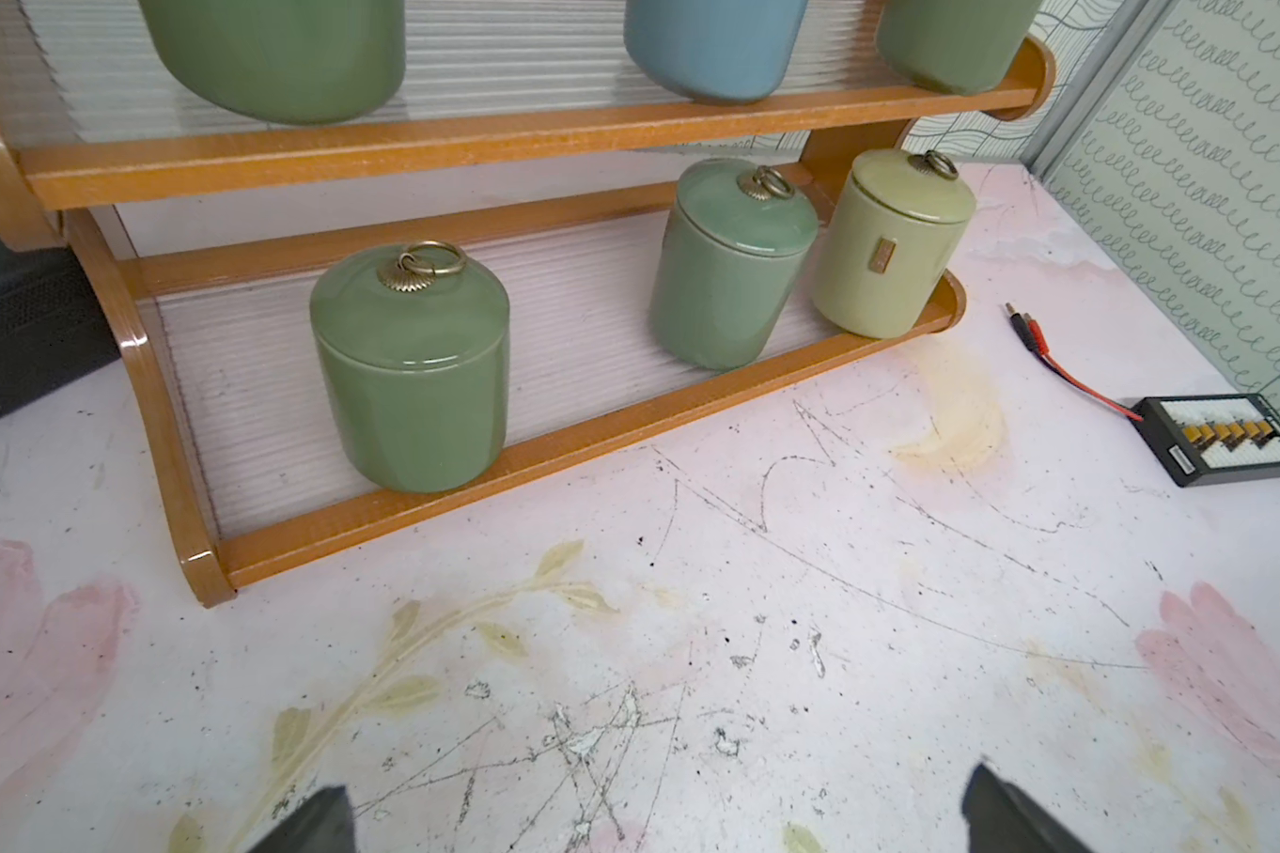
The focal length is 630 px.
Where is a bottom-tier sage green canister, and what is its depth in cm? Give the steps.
Pixel: (906, 205)
Edge pixels: (834, 212), (945, 267)
Span in the image = sqrt((945 - 834)^2 + (267 - 212)^2) = 124 px
Actual span: about 7.5 cm
Depth = focal length * actual span / span in the image = 630 * 7.5 / 124 = 38.1 cm
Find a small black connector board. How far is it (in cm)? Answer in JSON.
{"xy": [1219, 440], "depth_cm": 48.0}
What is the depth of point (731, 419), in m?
0.392
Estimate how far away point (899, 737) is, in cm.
30.6
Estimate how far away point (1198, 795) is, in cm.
32.8
